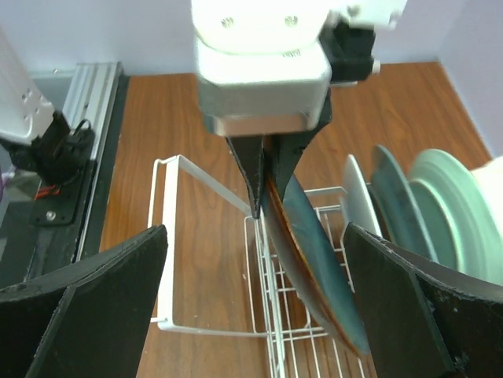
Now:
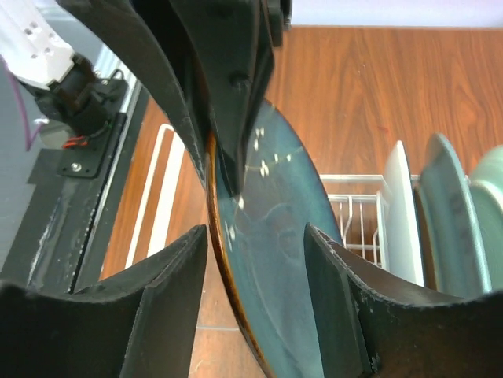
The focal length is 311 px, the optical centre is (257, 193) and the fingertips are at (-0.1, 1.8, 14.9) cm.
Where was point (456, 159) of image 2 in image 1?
[396, 163]
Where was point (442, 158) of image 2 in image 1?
[384, 161]
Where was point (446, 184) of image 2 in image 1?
[390, 181]
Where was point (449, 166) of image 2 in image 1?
[390, 166]
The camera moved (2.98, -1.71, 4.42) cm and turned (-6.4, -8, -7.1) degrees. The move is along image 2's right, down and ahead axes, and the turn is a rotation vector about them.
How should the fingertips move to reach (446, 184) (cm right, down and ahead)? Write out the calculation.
Match in image 1: (390, 181)
Lens distortion: small
With the camera's turn undone = (390, 181) rotated by (6.4, 8, 7.1) degrees = (449, 165)
Parallax in y = 165 - 184 = -19 px
Pixels from centre = 165 - 193 = -28 px
Depth = (focal length × move down - pixels from centre × move ahead) / parallax = (311 × (-1.71) - (-28) × 4.42) / (-19) = (-531.81 - (-123.76)) / (-19) = -408.05 / (-19) = 21.5 cm
Right of the camera = (x - centre x) × depth / focal length = (446 - 257) × 21.5 / 311 = 13.1 cm
Down from the camera = (y - centre y) × depth / focal length = (184 - 193) × 21.5 / 311 = -0.6 cm
From the fingertips = (right, down, depth) - fingertips = (13.1, -0.6, 21.5) - (-0.1, 1.8, 14.9) = (13.2, -2.4, 6.6) cm
Is that point where the fingertips would close? no
